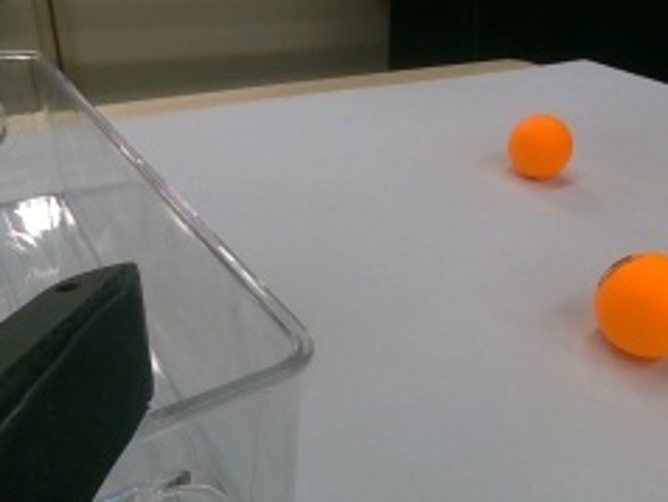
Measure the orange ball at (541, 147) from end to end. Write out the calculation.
Actual span ~ 3.8 cm
Opposite edges: (541, 116), (541, 178)
Span in the image = 178 - 116 = 62 px
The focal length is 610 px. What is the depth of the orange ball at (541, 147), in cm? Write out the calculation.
Depth = focal length * actual span / span in the image = 610 * 3.8 / 62 = 37.4 cm
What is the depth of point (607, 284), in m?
0.231
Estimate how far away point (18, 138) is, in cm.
29.2
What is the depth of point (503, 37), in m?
1.256
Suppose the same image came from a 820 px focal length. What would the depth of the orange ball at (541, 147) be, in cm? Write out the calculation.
Depth = focal length * actual span / span in the image = 820 * 3.8 / 62 = 50.3 cm
